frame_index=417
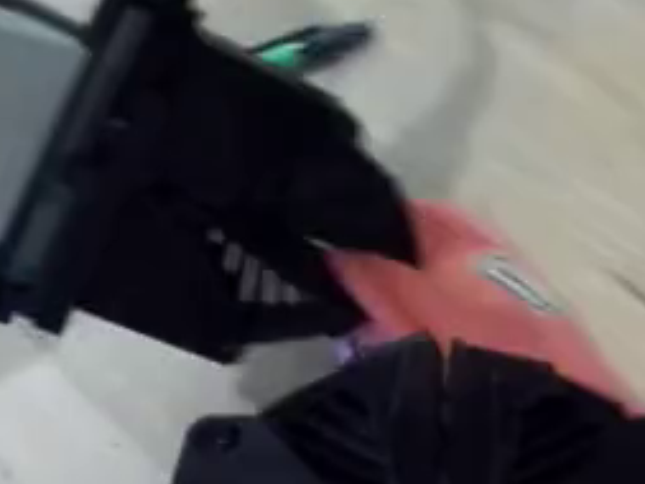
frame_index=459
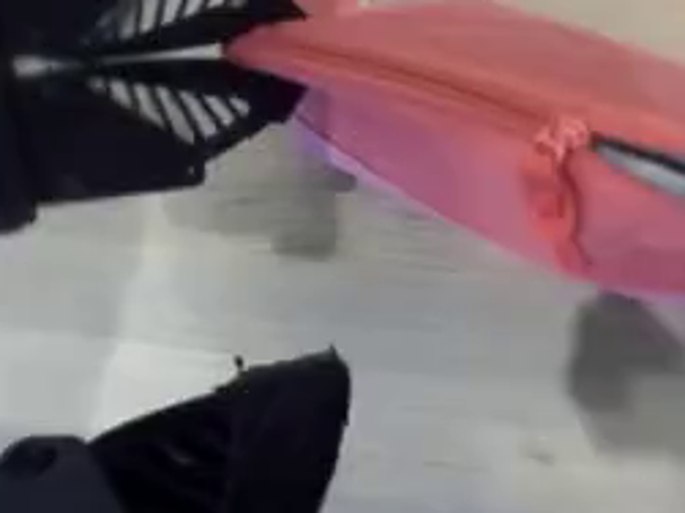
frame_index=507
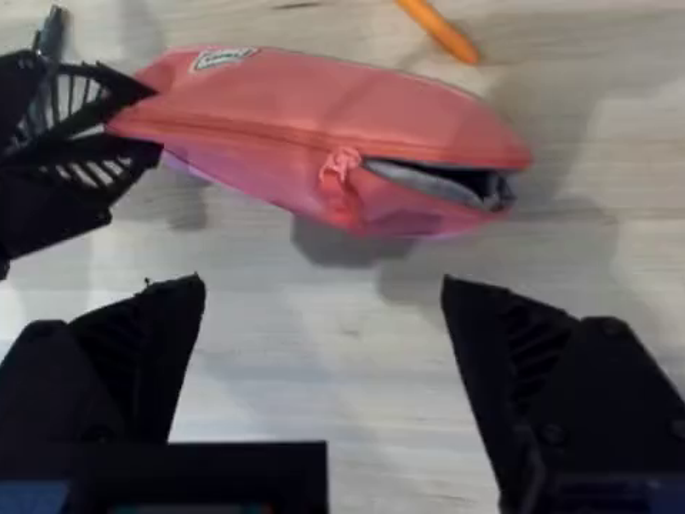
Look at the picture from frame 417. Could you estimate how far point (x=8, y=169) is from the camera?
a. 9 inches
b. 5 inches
a. 9 inches
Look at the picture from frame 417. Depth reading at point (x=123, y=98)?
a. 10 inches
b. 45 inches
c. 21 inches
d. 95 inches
a. 10 inches
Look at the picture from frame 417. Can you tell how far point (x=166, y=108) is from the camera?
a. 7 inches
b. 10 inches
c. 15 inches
b. 10 inches
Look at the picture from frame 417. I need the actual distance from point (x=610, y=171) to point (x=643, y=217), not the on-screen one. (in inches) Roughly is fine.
1 inch
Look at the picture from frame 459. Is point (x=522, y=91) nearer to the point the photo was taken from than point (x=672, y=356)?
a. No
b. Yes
b. Yes
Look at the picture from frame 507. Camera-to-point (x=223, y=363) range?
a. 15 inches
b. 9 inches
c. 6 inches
a. 15 inches
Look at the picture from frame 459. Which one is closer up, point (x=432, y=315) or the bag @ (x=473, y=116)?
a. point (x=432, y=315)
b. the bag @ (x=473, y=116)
b. the bag @ (x=473, y=116)
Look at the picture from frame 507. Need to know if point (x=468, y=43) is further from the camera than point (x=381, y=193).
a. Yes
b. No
a. Yes
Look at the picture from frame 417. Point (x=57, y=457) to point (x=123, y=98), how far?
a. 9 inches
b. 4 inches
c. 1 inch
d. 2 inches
a. 9 inches
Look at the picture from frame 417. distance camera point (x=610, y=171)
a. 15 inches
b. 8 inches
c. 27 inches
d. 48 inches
a. 15 inches
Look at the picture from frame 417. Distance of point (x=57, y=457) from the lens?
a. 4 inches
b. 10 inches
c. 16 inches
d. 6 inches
c. 16 inches
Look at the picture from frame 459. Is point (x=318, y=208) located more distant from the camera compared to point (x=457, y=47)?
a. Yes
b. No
a. Yes
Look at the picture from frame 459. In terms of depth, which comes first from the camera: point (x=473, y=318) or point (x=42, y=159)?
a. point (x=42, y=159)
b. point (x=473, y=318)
a. point (x=42, y=159)
